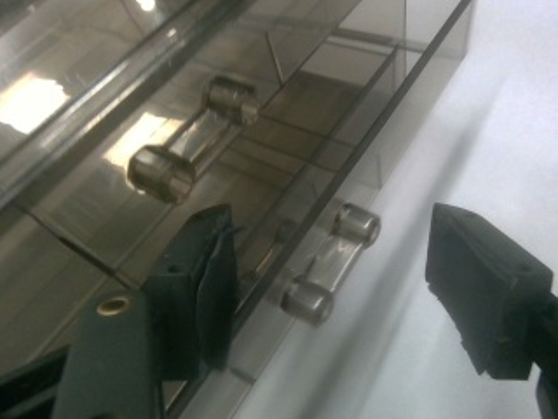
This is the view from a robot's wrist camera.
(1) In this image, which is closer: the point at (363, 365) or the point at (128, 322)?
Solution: point at (128, 322)
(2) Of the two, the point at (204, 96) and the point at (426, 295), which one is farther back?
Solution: point at (426, 295)
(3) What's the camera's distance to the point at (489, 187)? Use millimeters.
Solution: 159
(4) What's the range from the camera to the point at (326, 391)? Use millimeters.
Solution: 130
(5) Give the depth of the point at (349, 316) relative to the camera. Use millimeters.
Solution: 143
